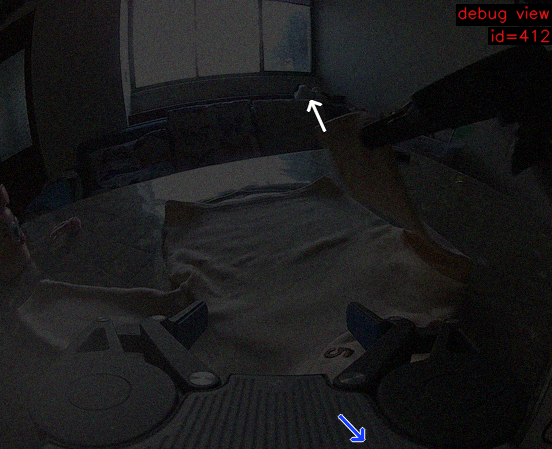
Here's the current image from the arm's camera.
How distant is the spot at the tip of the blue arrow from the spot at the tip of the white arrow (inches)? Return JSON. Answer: {"value_in": 85.7}
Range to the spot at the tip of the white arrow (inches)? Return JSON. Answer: {"value_in": 72.7}
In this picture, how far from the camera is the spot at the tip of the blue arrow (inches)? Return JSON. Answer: {"value_in": 1.5}
